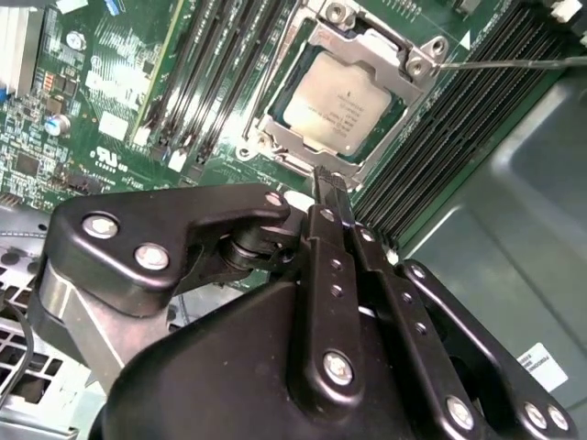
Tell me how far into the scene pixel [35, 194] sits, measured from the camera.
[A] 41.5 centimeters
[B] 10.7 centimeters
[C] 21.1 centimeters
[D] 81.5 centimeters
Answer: C
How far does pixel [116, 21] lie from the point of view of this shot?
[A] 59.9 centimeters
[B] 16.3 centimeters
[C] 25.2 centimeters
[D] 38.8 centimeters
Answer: B
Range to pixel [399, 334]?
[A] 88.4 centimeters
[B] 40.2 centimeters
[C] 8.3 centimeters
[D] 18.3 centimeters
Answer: C
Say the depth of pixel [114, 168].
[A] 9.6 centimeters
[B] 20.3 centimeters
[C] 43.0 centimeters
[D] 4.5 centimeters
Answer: B
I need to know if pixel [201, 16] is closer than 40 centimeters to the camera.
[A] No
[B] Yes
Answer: B
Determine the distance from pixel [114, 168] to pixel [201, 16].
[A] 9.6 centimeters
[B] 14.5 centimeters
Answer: A
